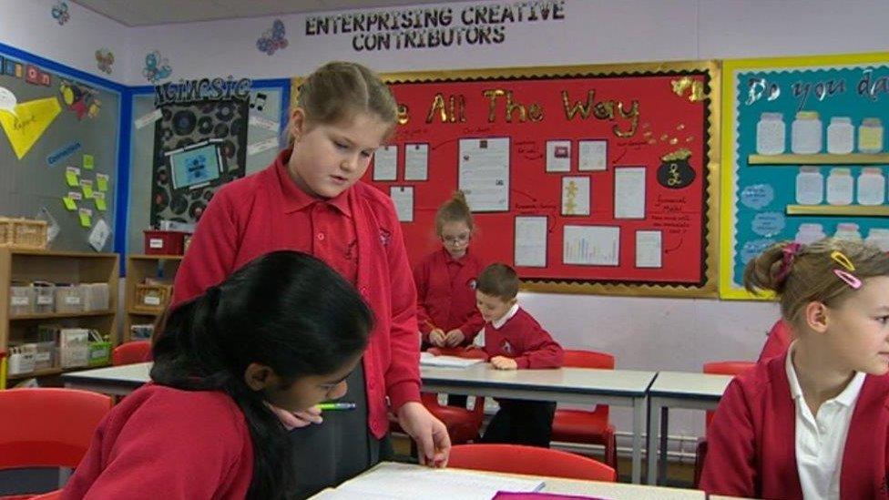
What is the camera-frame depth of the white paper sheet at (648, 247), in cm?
453.5
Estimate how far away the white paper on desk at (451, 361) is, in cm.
328.7
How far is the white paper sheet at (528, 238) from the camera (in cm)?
474.2
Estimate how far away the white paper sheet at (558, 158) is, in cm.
470.3
